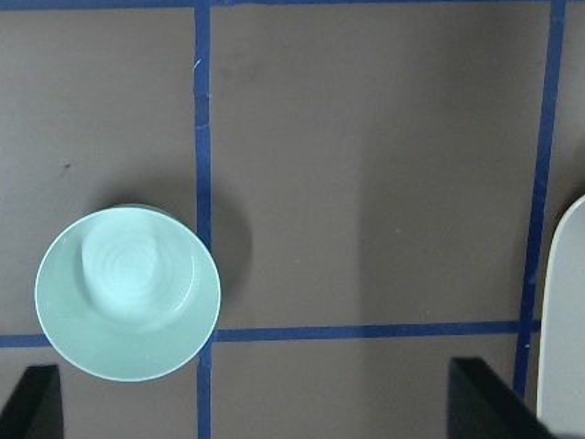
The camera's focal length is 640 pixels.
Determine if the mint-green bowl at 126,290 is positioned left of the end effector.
Yes.
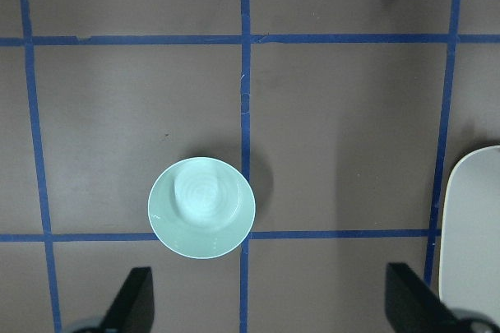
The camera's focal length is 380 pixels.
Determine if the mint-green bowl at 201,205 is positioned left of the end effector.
Yes.
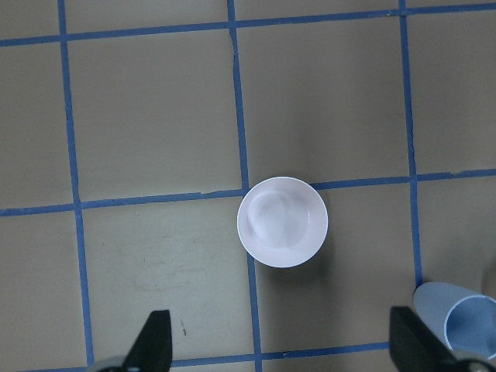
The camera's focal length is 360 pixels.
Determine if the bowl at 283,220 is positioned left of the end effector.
No.
